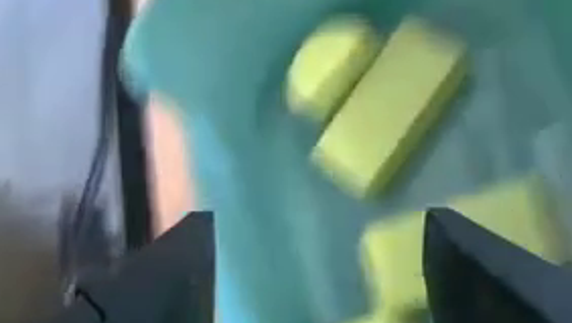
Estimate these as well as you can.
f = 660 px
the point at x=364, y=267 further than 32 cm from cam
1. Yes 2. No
2

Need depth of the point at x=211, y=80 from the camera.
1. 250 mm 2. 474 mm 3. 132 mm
1

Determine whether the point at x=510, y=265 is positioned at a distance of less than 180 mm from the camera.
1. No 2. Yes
2

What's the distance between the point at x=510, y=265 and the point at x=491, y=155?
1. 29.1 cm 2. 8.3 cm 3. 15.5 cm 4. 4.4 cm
3

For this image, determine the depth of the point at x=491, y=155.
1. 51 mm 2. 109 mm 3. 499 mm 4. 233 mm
4

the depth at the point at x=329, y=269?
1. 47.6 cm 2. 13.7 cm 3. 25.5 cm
3

